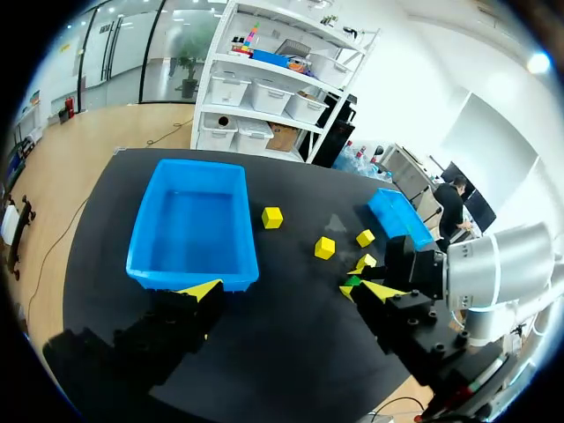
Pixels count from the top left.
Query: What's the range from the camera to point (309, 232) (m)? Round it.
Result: Roughly 0.40 metres.
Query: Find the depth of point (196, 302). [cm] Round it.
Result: Roughly 7 centimetres.
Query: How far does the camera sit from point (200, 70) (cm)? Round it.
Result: Roughly 187 centimetres.
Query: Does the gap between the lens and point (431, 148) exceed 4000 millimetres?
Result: No.
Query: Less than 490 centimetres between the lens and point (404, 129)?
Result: Yes.
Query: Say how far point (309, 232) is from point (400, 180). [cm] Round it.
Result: Roughly 272 centimetres.
